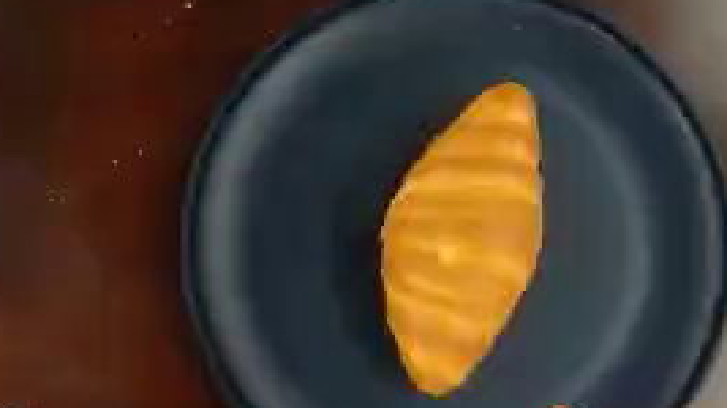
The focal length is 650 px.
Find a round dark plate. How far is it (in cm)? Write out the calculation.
Position in the image: (333, 112)
Edges: (219, 384), (688, 108)
Span in pixels = √((688 − 219)² + (384 − 108)²) = 544 px
True span ≈ 25.8 cm
Depth = focal length × true span ÷ span in pixels = 650 × 25.8 ÷ 544 = 30.8 cm
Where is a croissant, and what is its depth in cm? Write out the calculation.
Position in the image: (461, 240)
Edges: (461, 112), (461, 382)
Span in pixels = 382 − 112 = 270 px
True span ≈ 12.0 cm
Depth = focal length × true span ÷ span in pixels = 650 × 12.0 ÷ 270 = 28.9 cm
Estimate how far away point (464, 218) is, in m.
0.275
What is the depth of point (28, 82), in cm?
32.9
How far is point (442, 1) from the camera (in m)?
0.313
